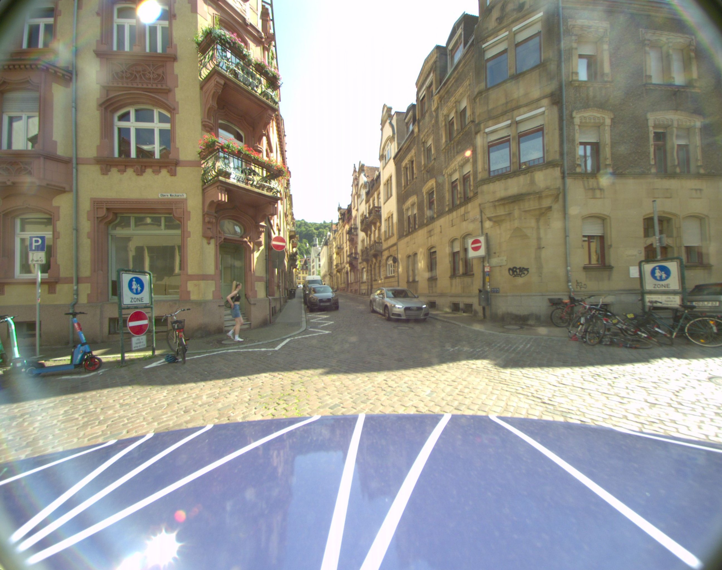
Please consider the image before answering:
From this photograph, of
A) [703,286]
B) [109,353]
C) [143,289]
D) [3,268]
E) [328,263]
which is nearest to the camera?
[143,289]

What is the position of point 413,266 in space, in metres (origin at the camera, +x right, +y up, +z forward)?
(3.57, 1.50, 17.74)

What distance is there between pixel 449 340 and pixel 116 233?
38.5 ft

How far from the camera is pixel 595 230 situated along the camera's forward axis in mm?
9421

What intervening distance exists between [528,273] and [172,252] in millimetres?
15593

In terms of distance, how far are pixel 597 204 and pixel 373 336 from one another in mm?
9492

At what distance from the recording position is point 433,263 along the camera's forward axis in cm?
1562

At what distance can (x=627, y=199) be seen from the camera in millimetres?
9329

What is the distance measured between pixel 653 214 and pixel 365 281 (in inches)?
937

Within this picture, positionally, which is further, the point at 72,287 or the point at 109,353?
the point at 72,287

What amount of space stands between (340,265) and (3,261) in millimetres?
43996

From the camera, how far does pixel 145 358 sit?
6.57m

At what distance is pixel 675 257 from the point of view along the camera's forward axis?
9.57m

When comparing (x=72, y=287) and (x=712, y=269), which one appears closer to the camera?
(x=72, y=287)

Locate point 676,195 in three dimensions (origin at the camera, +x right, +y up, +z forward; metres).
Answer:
(11.76, 3.46, 9.50)

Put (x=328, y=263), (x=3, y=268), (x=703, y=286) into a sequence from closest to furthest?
(x=3, y=268) → (x=703, y=286) → (x=328, y=263)

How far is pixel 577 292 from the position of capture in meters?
9.14

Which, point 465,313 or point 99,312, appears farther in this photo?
point 465,313

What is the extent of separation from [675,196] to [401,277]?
13.7m

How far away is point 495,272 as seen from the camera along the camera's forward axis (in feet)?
33.2

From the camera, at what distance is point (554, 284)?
9083mm

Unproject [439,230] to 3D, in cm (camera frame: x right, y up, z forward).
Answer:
(431, 321, 1406)

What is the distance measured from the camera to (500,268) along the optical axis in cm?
984
